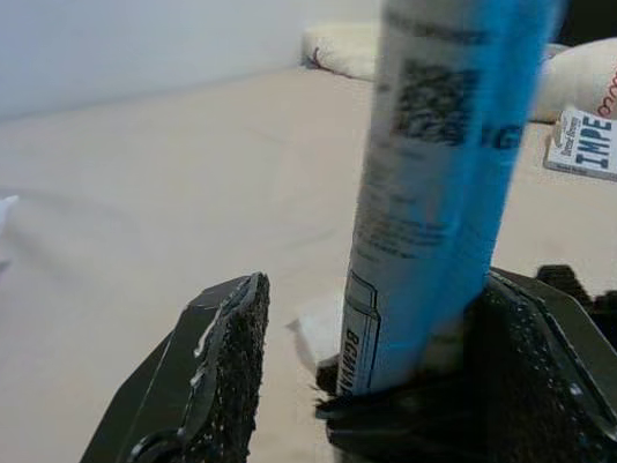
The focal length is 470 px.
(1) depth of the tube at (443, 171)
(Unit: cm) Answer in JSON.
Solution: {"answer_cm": 6.7}
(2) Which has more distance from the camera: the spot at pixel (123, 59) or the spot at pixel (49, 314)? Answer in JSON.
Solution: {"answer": "spot at pixel (123, 59)"}
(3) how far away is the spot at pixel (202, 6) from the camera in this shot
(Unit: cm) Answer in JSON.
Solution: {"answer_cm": 90.0}
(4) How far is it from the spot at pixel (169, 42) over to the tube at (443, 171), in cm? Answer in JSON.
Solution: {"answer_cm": 93.8}
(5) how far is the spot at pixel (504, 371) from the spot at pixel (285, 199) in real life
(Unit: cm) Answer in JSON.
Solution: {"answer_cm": 47.5}
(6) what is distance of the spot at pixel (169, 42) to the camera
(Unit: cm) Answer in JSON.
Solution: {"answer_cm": 89.0}
